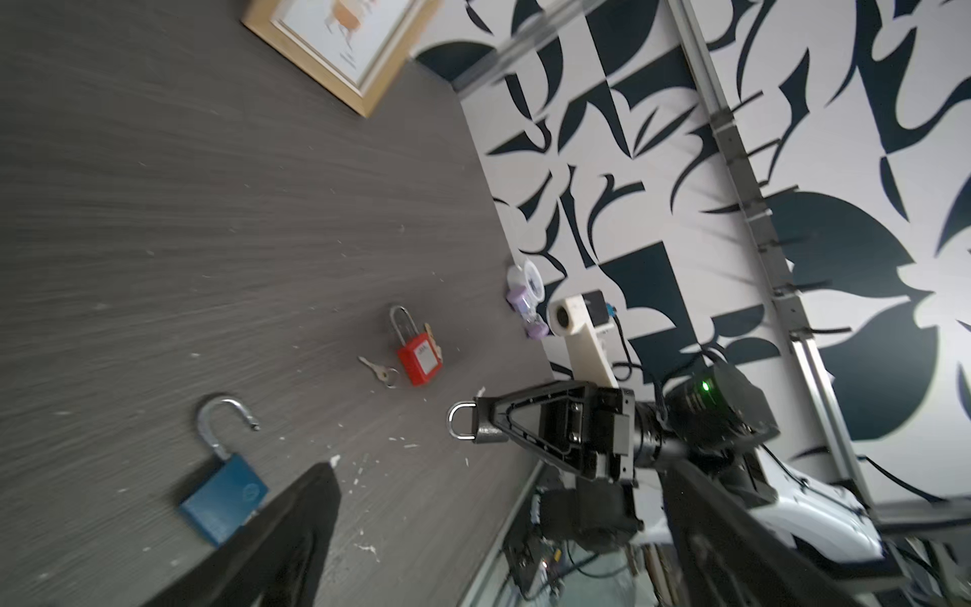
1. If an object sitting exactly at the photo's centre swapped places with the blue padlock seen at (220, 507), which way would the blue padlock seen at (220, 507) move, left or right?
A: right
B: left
A: right
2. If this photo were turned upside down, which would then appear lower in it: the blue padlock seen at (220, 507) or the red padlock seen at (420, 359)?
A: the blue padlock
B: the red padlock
B: the red padlock
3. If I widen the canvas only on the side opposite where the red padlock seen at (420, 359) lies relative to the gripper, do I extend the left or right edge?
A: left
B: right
B: right
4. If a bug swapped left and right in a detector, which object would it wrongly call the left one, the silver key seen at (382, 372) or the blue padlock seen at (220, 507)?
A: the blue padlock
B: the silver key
B: the silver key
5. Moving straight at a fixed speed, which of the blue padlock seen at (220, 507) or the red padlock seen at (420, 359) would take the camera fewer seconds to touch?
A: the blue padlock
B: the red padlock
A: the blue padlock
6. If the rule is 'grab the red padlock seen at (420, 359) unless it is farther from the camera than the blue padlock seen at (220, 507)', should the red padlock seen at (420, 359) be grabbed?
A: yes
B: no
B: no
